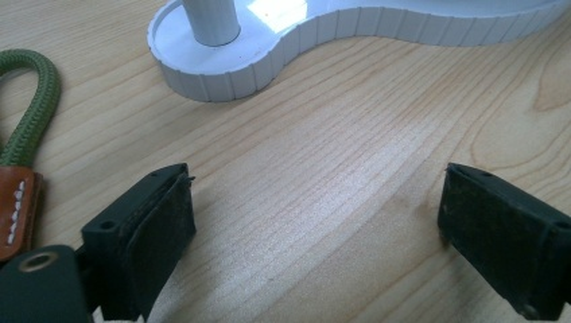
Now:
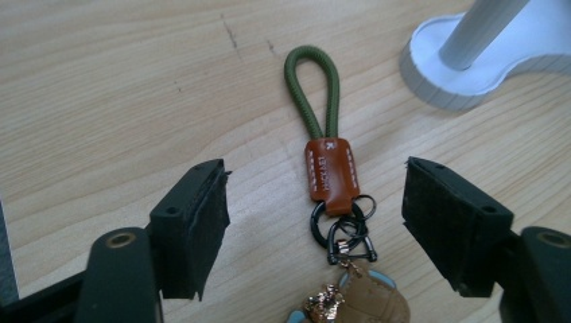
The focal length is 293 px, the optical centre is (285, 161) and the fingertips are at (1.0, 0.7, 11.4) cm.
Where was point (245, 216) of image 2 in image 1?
out of view
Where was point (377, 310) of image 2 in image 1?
out of view
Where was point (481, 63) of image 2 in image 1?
[250, 33]
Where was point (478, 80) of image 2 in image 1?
[248, 51]
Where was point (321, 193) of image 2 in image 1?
out of view
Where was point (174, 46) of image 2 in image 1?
out of view
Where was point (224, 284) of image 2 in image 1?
out of view
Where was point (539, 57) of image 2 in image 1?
[331, 15]
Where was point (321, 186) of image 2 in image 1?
out of view
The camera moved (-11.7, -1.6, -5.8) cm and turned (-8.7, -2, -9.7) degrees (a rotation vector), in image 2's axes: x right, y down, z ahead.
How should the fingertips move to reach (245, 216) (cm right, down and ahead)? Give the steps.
In image 1: out of view, so can't triangulate
Depth by eye ≈ 15.2 cm
Right of the camera = (x − centre x) × depth ÷ focal length = (245 − 285) × 15.2 ÷ 293 = -2.1 cm
Down from the camera = (y − centre y) × depth ÷ focal length = (216 − 161) × 15.2 ÷ 293 = 2.9 cm
Offset = (right, down, depth) − fingertips = (-2.1, 2.9, 15.2) − (1.0, 0.7, 11.4) = (-3.1, 2.2, 3.8) cm
Between the fingers? no
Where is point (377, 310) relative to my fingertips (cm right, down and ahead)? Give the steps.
In image 1: out of view, so can't triangulate
Depth by eye ≈ 12.6 cm
Right of the camera = (x − centre x) × depth ÷ focal length = (377 − 285) × 12.6 ÷ 293 = 4.0 cm
Down from the camera = (y − centre y) × depth ÷ focal length = (310 − 161) × 12.6 ÷ 293 = 6.4 cm
Offset = (right, down, depth) − fingertips = (4.0, 6.4, 12.6) − (1.0, 0.7, 11.4) = (3.0, 5.7, 1.2) cm
Between the fingers? no
